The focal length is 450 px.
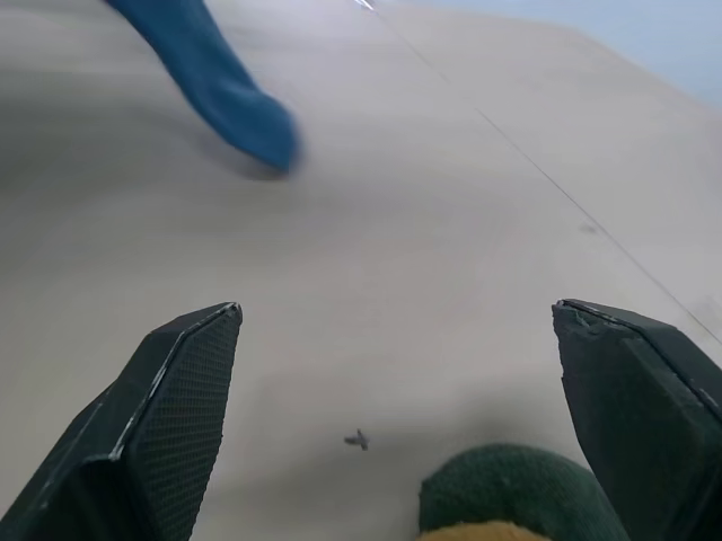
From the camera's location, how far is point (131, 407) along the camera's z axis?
0.061 meters

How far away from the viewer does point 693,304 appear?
9.30 inches

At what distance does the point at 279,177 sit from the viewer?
0.245 meters

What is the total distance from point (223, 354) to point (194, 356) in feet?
0.056

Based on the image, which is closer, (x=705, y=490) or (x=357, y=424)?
(x=705, y=490)

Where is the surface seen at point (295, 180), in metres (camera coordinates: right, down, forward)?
(-0.033, -0.049, 0.246)

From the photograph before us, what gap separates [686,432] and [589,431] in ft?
0.081

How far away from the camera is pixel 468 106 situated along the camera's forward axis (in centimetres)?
37.4

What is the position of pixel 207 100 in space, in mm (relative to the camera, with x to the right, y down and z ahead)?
(-72, -82, 214)

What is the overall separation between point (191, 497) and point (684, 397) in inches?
2.98

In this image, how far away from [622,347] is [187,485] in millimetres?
74

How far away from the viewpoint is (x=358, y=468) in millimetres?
143

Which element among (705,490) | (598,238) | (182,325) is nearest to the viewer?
(705,490)

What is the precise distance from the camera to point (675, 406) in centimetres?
6.0

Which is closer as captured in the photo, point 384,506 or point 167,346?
point 167,346

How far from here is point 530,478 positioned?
0.468ft

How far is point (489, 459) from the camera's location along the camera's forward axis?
0.150 meters

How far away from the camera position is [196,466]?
0.075 m

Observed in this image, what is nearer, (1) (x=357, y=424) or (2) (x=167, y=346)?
(2) (x=167, y=346)

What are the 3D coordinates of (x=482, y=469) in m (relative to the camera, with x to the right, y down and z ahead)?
(0.042, 0.066, 0.147)

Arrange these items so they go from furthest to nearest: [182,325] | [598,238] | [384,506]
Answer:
[598,238]
[384,506]
[182,325]

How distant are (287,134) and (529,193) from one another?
16.0 cm

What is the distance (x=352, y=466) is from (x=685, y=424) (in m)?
0.104
